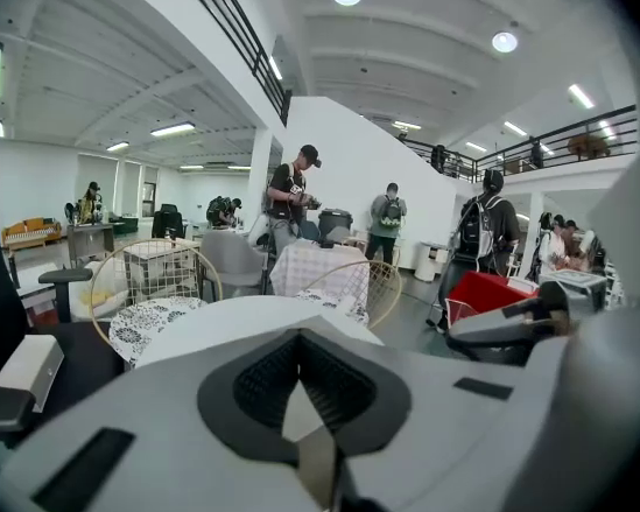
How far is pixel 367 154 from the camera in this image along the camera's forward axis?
3246 millimetres

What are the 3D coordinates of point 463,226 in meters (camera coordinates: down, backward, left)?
(-0.230, -1.316, -1.243)

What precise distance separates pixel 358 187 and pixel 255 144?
2110 mm

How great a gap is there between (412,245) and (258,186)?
3.230m

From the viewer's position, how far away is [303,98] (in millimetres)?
3082

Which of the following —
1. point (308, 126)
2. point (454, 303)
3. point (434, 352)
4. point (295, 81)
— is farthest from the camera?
point (295, 81)

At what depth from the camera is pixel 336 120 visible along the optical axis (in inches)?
123.73

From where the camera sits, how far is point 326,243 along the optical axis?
154.2cm

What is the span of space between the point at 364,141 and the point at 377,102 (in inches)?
173.11

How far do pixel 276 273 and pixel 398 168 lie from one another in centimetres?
337.3

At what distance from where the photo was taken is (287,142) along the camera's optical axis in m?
3.299

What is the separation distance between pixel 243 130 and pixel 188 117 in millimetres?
1130

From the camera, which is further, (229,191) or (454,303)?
(229,191)

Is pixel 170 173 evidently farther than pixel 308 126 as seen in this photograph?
Yes

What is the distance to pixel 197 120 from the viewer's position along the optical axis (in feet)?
7.647

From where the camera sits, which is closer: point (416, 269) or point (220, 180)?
point (416, 269)

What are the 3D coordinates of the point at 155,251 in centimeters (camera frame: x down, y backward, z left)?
(-1.8, -114.1, 139.9)

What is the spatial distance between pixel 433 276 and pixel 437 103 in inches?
251.64

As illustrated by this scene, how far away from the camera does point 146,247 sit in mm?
1130

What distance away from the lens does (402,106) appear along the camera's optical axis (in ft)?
17.527

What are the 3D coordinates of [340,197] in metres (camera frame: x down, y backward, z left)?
(-1.162, -3.421, -0.433)

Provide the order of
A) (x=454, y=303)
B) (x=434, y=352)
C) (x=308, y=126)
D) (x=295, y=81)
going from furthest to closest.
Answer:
(x=295, y=81), (x=308, y=126), (x=434, y=352), (x=454, y=303)

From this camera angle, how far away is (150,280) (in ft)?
3.603
